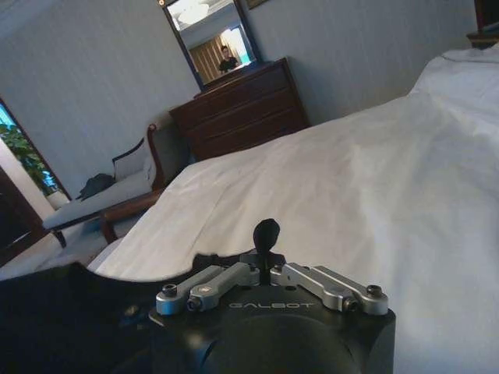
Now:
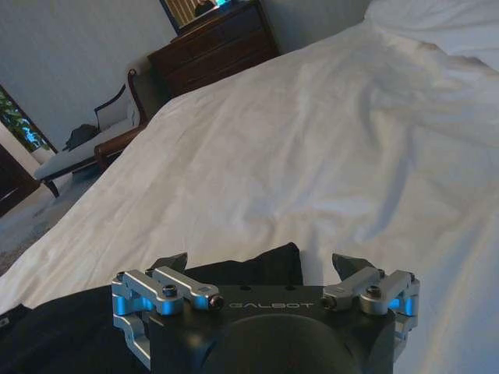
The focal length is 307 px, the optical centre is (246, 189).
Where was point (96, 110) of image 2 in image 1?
[114, 159]
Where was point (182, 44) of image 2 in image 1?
[206, 100]
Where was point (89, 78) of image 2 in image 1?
[110, 128]
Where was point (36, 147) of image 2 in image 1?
[53, 191]
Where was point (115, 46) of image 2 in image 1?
[139, 99]
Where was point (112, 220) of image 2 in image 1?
out of view
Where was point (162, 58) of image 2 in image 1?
[184, 114]
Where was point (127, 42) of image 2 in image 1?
[151, 96]
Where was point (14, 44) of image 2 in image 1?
[43, 94]
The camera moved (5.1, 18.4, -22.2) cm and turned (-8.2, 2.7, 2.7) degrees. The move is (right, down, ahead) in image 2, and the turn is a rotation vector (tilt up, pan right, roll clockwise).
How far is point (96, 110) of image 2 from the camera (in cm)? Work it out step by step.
Match in image 1: (114, 159)
Lens distortion: small
Corrected for the turn = (114, 159) rotated by (8.2, -2.7, -2.7) degrees = (91, 119)
Disparity in y = 119 - 110 = 9 px, too small to triangulate
Depth by eye ~ 374.4 cm
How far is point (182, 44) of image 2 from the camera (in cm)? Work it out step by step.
Match in image 1: (206, 100)
Lens distortion: small
Corrected for the turn = (206, 100) rotated by (8.2, -2.7, -2.7) degrees = (183, 52)
Disparity in y = 52 - 44 = 8 px, too small to triangulate
Depth by eye ~ 279.6 cm
